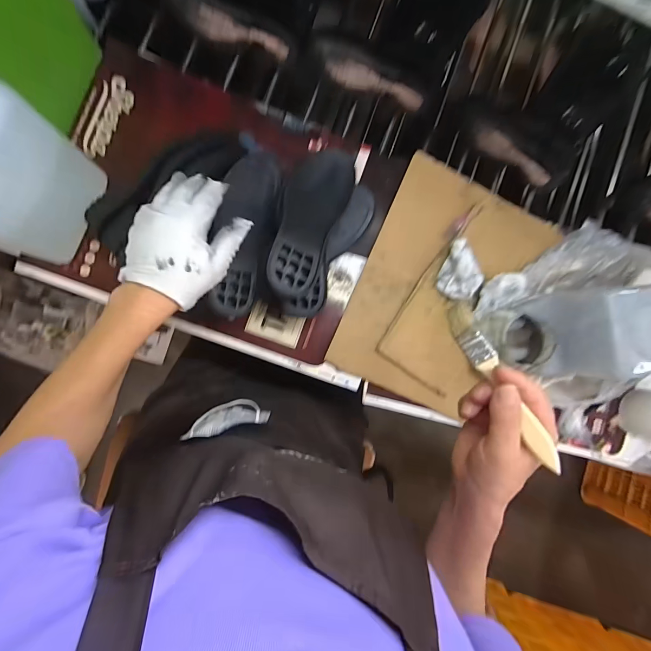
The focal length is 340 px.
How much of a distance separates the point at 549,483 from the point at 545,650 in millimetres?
574

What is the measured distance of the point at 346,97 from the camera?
535mm

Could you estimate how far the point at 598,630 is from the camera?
51.52 inches

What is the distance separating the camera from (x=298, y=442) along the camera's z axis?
422 mm

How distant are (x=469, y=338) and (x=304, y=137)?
367 millimetres

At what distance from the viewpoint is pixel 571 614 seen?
1.372 meters

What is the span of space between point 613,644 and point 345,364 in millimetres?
1740

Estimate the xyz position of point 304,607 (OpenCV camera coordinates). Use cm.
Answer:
(-1.1, 15.0, 18.1)

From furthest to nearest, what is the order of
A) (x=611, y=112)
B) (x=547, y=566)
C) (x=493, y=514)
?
(x=547, y=566) → (x=611, y=112) → (x=493, y=514)

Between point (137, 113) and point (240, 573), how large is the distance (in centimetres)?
54.2

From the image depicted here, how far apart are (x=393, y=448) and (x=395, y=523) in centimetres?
96.9

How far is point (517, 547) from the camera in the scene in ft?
4.974

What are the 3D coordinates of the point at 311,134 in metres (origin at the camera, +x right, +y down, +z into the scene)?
(-0.020, -0.270, 0.480)

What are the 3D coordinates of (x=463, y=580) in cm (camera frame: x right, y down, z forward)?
(13.4, 24.8, 32.9)

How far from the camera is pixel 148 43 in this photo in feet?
1.665

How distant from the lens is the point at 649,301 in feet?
1.191

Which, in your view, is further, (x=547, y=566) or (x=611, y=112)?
(x=547, y=566)

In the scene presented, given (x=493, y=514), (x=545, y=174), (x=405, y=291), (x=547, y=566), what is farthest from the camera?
(x=547, y=566)

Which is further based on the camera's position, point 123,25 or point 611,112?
point 611,112

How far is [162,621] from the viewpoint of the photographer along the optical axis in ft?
0.501

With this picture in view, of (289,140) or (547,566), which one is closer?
(289,140)

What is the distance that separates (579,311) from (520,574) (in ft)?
5.519

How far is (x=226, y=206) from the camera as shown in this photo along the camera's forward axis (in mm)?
411
